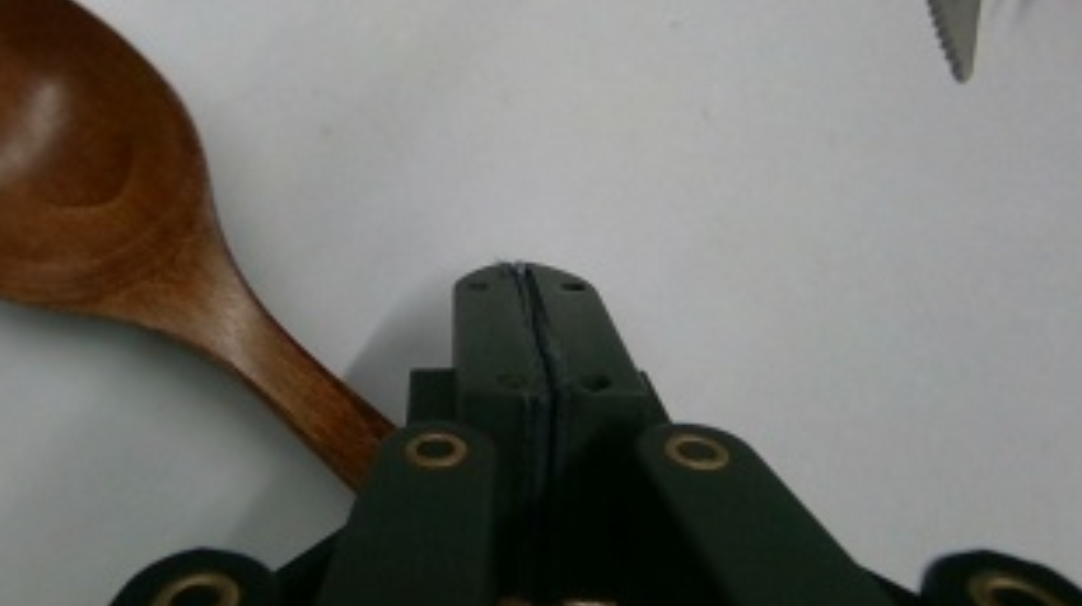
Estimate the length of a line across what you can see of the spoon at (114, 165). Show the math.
Actual size: about 3.8 cm
Edges: (42, 305), (159, 78)
Size in pixels = sqrt((159 - 42)^2 + (305 - 78)^2) = 255 px
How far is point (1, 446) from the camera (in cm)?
10.3
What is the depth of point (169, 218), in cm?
11.0
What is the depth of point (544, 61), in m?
0.145
